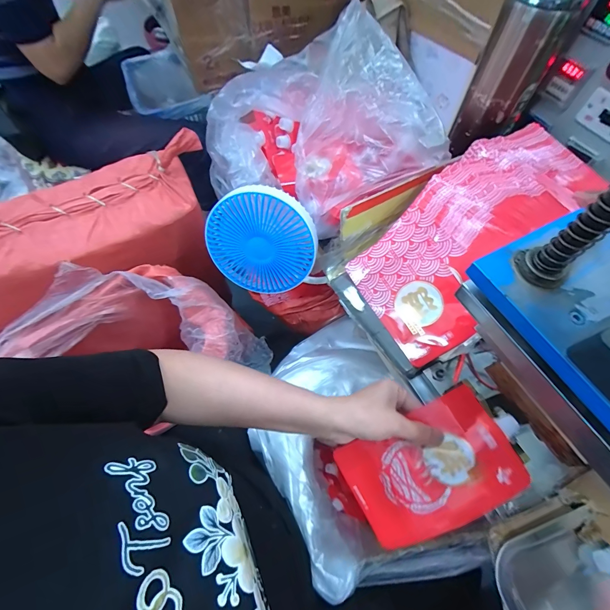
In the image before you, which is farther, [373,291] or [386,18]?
[386,18]

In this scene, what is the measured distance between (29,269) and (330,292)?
528 mm

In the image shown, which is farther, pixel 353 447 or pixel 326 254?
pixel 326 254

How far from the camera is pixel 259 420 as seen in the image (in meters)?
0.33

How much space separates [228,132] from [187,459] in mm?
461

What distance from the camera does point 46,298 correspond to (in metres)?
0.49

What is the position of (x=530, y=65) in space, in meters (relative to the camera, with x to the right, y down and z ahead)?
(0.309, -0.329, 0.428)

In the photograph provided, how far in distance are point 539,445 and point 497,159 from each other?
392mm

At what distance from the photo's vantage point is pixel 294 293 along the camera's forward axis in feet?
2.35

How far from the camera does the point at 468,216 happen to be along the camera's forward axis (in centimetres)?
43.4

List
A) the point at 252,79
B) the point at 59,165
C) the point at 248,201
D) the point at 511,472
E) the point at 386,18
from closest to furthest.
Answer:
the point at 511,472, the point at 248,201, the point at 252,79, the point at 386,18, the point at 59,165

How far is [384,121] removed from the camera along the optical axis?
0.43 metres

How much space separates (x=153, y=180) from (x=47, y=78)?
51.2 cm

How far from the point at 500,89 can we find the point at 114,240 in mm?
645

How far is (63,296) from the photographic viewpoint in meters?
0.49

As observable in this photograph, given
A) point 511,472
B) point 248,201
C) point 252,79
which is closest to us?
point 511,472

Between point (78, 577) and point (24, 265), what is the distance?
0.49m

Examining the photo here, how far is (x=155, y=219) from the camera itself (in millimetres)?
529

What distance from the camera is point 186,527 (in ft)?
0.69

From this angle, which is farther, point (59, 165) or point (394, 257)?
point (59, 165)

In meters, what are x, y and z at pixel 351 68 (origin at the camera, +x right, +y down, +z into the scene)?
(0.062, -0.320, 0.421)

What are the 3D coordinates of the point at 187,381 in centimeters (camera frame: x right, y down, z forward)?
(-12.3, 8.0, 32.6)

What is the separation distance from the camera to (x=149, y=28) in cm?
143.0
